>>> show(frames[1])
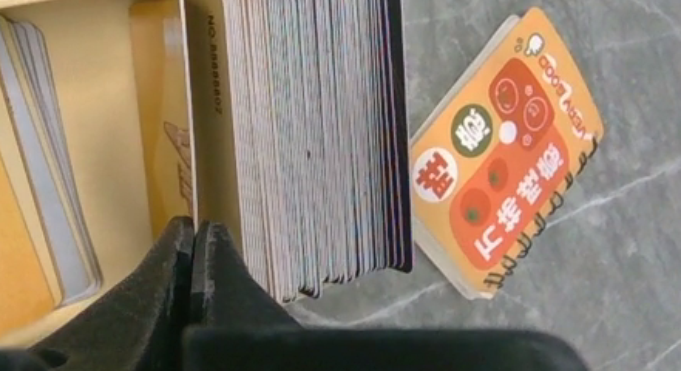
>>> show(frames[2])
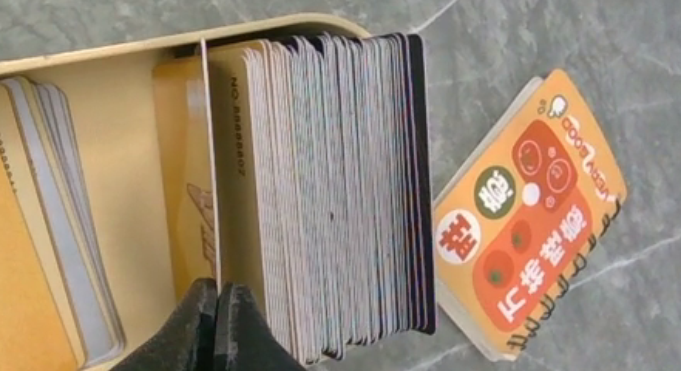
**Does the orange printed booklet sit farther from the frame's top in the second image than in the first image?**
yes

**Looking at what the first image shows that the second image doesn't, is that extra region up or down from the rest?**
down

